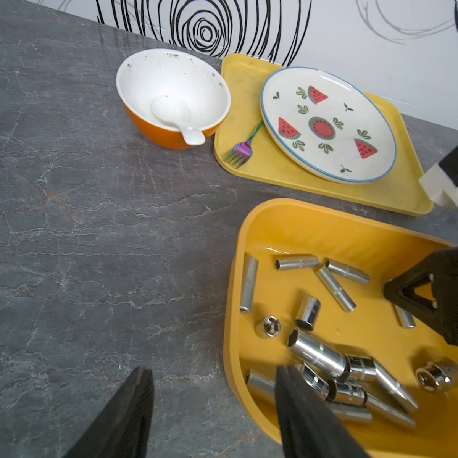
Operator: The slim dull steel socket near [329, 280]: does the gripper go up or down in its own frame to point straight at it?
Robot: Down
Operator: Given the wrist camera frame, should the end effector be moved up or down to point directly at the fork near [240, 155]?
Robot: Up
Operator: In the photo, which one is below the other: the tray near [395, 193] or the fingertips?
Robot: The fingertips
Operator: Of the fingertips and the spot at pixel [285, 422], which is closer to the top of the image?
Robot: The fingertips
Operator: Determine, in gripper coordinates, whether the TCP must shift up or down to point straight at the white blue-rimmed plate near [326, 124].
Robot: Up
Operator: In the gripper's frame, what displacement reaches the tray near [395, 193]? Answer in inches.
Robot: 9.8 inches to the right, 1.0 inches down and 10.7 inches forward
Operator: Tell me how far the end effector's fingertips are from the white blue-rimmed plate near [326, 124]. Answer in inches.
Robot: 14.8 inches
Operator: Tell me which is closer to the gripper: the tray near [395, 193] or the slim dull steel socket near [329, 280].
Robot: The slim dull steel socket
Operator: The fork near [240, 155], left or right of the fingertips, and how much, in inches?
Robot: 1.3 inches to the right
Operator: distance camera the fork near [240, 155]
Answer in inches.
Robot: 12.1 inches
